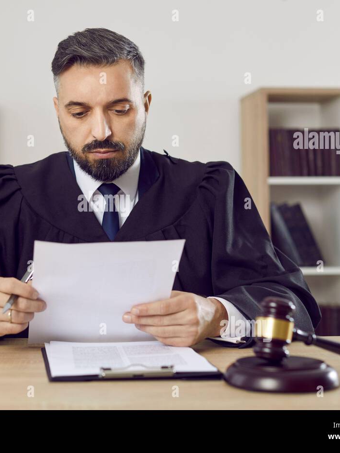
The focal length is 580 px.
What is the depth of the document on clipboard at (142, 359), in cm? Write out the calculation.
Edges: (43, 361), (209, 362)
Actual size ≈ 32.6 cm
Size in the image = √((209 - 43)² + (362 - 361)²) = 166 px
Distance = focal length · actual size / size in the image = 580 · 32.6 / 166 = 113.9 cm
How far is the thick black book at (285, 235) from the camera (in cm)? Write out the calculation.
Edges: (271, 203), (300, 265)
Actual size ≈ 42.4 cm
Size in the image = √((300 - 271)² + (265 - 203)²) = 68 px
Distance = focal length · actual size / size in the image = 580 · 42.4 / 68 = 361.6 cm
